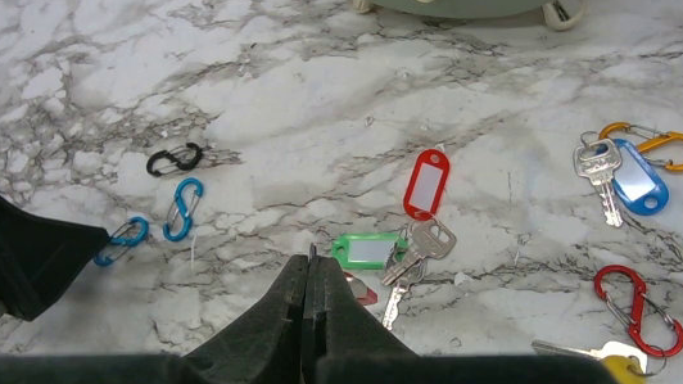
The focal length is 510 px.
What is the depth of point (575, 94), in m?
0.318
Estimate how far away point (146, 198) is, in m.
0.410
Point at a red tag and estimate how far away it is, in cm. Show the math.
Location: (428, 181)
Opposite edges: (411, 180), (444, 191)
Apparent size = sqrt((444 - 411)**2 + (191 - 180)**2) = 35 px
Real size ~ 2.2 cm
Depth = focal length * real size / apparent size = 510 * 2.2 / 35 = 32.1 cm
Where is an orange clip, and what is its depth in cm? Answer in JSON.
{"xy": [659, 139], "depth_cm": 28.5}
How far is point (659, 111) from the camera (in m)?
0.295
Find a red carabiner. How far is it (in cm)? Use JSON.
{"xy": [631, 321], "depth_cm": 25.2}
